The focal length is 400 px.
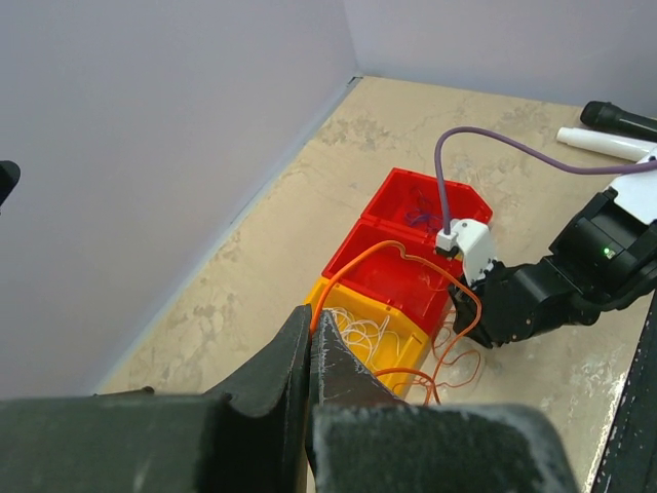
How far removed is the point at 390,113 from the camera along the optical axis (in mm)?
912

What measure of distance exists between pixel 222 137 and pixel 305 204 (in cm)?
20.9

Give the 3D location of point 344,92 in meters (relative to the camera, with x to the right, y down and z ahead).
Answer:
(0.024, -0.398, 1.014)

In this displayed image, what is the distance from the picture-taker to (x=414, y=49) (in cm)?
91.7

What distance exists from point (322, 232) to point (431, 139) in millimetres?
305

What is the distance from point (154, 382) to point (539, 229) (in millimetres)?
697

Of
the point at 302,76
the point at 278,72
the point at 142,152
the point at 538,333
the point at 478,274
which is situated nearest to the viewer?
the point at 538,333

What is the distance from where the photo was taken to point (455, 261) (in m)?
0.600

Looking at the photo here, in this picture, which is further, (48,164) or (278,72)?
(278,72)

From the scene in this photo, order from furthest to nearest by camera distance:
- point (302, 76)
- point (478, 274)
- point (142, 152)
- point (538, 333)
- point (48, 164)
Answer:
1. point (302, 76)
2. point (142, 152)
3. point (48, 164)
4. point (478, 274)
5. point (538, 333)

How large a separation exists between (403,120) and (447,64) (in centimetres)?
16.6

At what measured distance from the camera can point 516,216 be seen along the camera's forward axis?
0.676 metres

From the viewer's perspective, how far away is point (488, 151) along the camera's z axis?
77.2 centimetres

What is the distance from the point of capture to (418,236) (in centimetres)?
61.2

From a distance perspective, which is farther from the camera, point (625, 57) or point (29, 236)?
point (625, 57)

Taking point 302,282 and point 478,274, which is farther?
point 302,282

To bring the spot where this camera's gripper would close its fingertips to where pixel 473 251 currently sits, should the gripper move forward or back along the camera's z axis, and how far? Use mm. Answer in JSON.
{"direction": "forward", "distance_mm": 298}

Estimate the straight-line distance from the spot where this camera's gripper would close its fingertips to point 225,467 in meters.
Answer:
0.105

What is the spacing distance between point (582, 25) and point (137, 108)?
0.768m

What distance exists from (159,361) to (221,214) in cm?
31.1

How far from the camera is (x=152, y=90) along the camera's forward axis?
0.645 meters

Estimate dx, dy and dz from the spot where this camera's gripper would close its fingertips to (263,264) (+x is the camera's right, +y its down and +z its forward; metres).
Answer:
(-0.128, 0.003, 0.616)

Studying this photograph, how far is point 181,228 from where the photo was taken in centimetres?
77.2

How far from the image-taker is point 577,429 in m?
0.486

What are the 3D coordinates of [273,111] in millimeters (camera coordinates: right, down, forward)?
(-133, -300, 867)

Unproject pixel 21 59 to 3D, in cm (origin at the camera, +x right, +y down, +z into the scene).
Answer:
(-39.9, -24.2, 50.3)

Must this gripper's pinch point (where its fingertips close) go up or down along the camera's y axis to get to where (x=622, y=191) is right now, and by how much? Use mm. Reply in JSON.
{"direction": "up", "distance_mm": 73}
